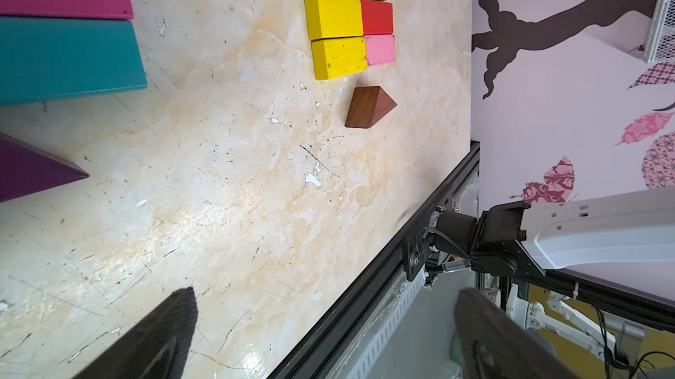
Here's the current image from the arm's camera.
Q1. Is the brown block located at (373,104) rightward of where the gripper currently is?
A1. Yep.

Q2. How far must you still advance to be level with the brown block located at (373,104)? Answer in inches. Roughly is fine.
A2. 8 inches.

